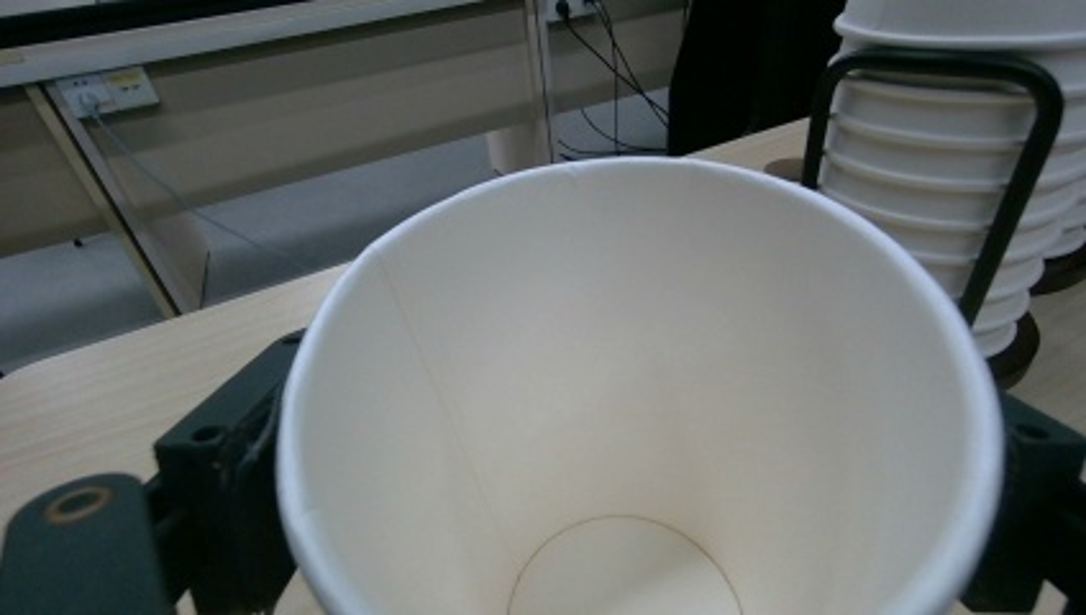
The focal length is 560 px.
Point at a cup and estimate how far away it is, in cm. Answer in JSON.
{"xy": [641, 385], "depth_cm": 10.5}
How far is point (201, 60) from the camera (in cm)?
130.2
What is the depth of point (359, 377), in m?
0.078
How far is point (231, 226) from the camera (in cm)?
187.7
